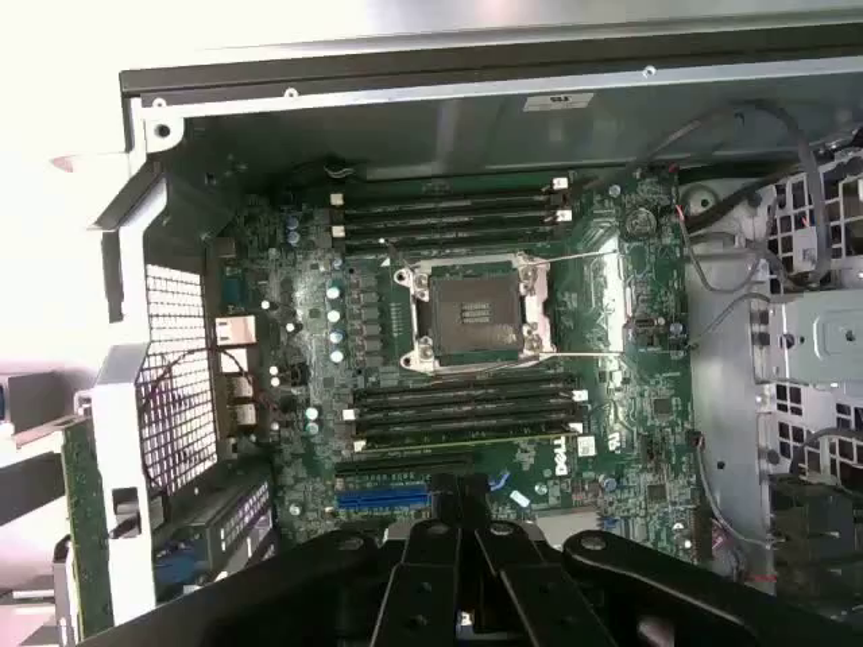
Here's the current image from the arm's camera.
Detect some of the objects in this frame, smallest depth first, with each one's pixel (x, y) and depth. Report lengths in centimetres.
green expansion card: [82, 479], 20.7 cm
black cable: [813, 440], 33.6 cm
green computer motherboard: [527, 332], 35.5 cm
metal CPU socket: [473, 312], 35.6 cm
gray cable: [758, 248], 37.1 cm
black cable: [727, 204], 37.7 cm

